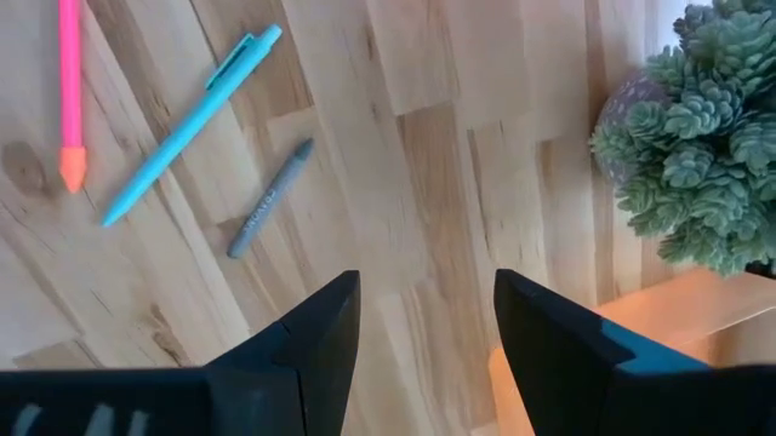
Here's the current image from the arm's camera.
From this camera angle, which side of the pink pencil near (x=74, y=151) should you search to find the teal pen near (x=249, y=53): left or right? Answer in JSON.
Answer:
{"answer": "right"}
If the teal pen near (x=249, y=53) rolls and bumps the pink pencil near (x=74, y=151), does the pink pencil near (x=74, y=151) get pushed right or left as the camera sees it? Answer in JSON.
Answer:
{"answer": "left"}
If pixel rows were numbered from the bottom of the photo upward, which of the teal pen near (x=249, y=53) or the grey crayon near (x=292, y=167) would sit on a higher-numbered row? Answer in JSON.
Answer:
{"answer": "the teal pen"}
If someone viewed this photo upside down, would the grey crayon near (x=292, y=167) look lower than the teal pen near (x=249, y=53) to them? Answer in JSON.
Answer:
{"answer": "no"}
